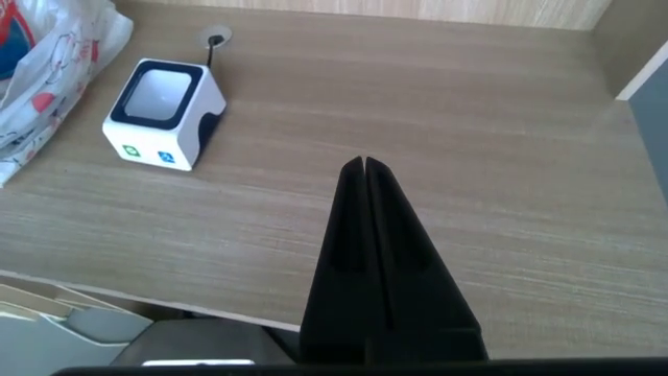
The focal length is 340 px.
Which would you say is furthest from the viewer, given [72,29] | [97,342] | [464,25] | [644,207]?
[97,342]

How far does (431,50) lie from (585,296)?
38.4cm

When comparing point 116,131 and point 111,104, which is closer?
point 116,131

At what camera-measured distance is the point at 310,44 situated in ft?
1.77

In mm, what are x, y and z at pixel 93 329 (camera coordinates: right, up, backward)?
(-711, -424, -995)

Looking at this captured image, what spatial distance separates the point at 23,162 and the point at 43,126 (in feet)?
0.16

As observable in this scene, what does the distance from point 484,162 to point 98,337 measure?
1.14 m

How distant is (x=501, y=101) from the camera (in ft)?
1.53

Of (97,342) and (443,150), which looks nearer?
(443,150)

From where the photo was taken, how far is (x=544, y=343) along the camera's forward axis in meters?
0.31

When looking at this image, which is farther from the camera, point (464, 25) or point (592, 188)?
point (464, 25)

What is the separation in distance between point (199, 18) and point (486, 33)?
0.48m

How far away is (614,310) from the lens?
0.32 meters

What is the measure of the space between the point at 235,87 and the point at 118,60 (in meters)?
0.21

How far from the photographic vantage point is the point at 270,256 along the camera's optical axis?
35.5 centimetres

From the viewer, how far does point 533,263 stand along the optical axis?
0.35 meters

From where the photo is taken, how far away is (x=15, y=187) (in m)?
0.40

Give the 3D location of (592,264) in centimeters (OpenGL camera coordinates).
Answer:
(26.4, -8.0, -34.5)

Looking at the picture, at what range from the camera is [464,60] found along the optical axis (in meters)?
0.51

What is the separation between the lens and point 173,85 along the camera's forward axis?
0.40 meters

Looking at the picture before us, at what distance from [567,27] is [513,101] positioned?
0.606 feet

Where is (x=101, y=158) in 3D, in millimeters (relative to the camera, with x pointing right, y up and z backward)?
(-292, 35, -425)

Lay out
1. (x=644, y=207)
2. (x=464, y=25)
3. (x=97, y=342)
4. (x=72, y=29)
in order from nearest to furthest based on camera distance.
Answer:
1. (x=644, y=207)
2. (x=72, y=29)
3. (x=464, y=25)
4. (x=97, y=342)
